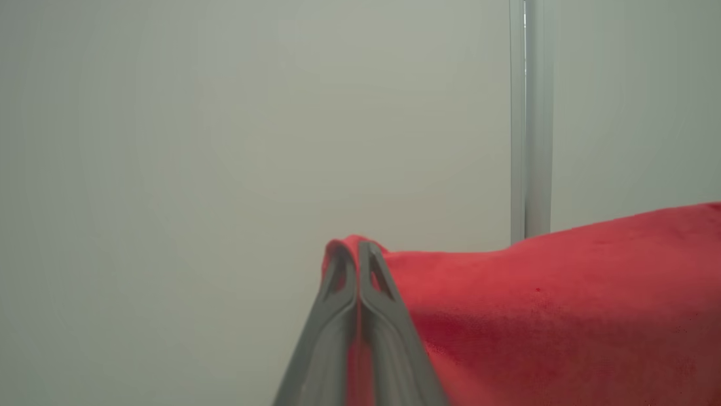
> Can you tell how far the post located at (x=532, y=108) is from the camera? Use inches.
20.8 inches.
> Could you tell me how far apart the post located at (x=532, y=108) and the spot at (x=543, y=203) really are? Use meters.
0.159 meters.
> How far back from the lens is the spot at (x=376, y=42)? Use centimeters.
44.7 centimeters.
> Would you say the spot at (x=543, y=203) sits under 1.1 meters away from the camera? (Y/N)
Y.
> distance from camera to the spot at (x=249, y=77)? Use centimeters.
41.0 centimeters.
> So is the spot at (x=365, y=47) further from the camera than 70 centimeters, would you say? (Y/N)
N.
